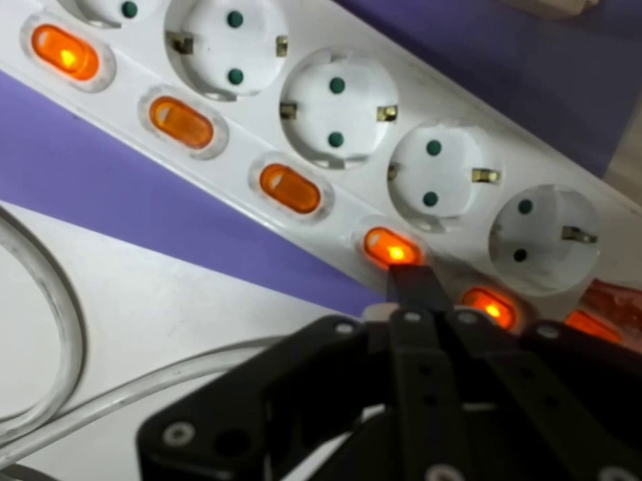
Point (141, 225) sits 21 cm from the camera.
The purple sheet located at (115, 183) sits 20 cm from the camera.
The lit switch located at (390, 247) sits 17 cm from the camera.
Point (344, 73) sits 17 cm from the camera.
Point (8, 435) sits 22 cm from the camera.
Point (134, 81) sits 16 cm from the camera.
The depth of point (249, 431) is 9 cm.
